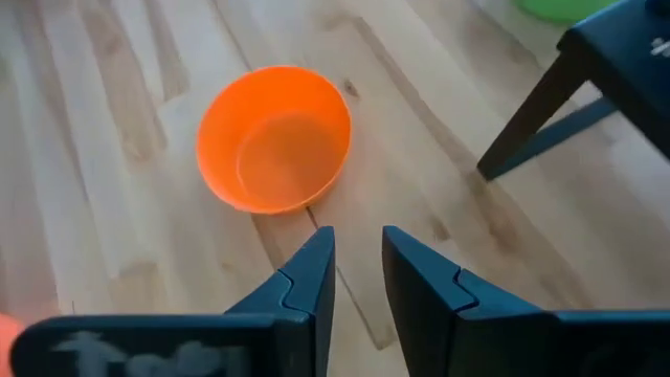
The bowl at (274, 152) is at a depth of 11.7 in.
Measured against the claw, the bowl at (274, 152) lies left.
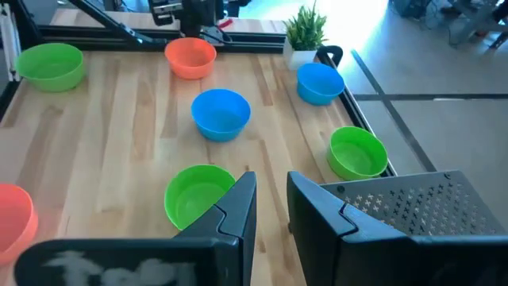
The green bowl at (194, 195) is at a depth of 17.6 in.
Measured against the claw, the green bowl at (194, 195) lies left.
